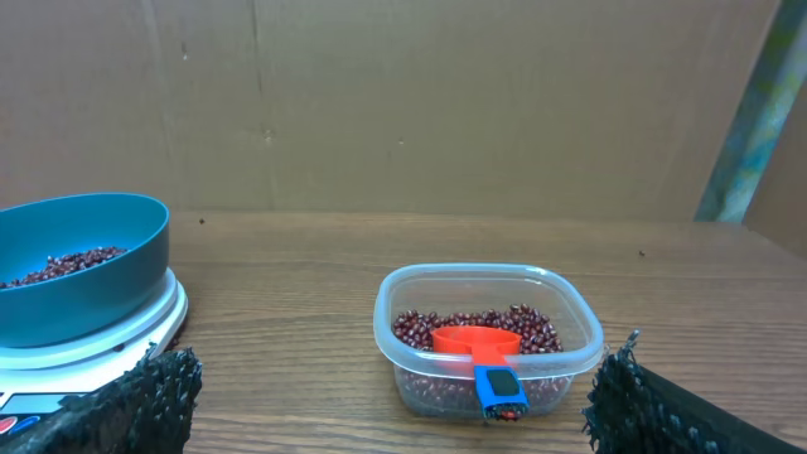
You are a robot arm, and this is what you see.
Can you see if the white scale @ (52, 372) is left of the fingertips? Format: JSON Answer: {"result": true}
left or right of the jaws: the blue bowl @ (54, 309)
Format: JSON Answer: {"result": "left"}
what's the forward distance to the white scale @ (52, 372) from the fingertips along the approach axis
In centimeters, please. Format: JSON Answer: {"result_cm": 15.0}
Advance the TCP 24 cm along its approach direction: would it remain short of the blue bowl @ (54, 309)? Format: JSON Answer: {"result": false}
